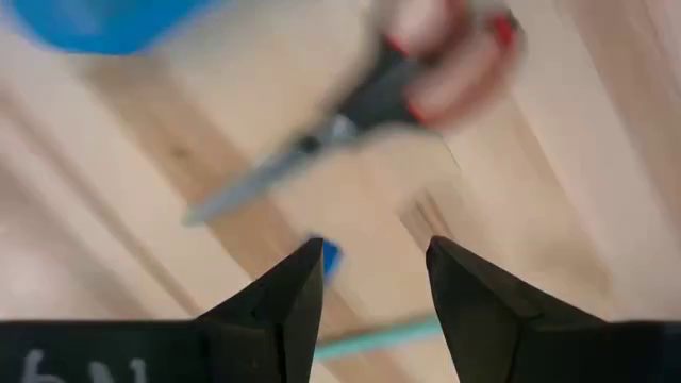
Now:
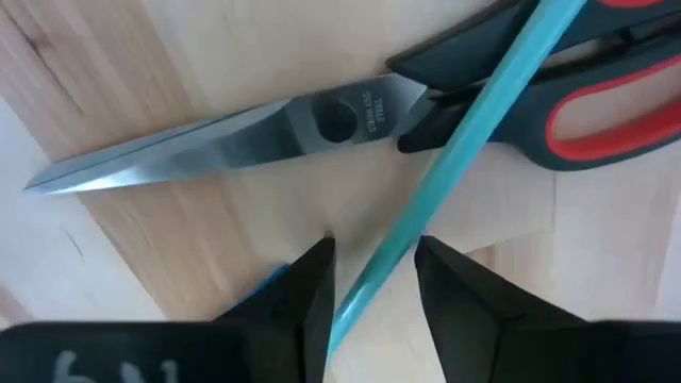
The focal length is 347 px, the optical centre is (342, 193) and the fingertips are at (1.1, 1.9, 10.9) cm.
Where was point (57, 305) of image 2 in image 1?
[199, 283]
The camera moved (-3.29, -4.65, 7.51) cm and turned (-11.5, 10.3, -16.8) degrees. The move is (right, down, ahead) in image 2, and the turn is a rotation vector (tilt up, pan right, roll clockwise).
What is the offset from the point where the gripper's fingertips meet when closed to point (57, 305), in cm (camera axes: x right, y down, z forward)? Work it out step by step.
In image 1: (199, 283)
Lens distortion: small
Without the rotation = (199, 283) rotated by (11.5, -10.3, 16.8) degrees = (112, 160)
Shift in y = 160 − 305 = -145 px
Pixels from centre = 160 − 193 = -33 px
Depth = (focal length × move down − pixels from centre × move ahead) / shift = (347 × (-4.65) − (-33) × 7.51) / (-145) = (-1613.55 − (-247.83)) / (-145) = -1365.72 / (-145) = 9.4 cm
Right of the camera = (x − centre x) × depth / focal length = (57 − 342) × 9.4 / 347 = -7.7 cm
Down from the camera = (y − centre y) × depth / focal length = (305 − 193) × 9.4 / 347 = 3.0 cm
From the fingertips = (right, down, depth) − fingertips = (-7.7, 3.0, 9.4) − (1.1, 1.9, 10.9) = (-8.8, 1.1, -1.5) cm
Between the fingers? no
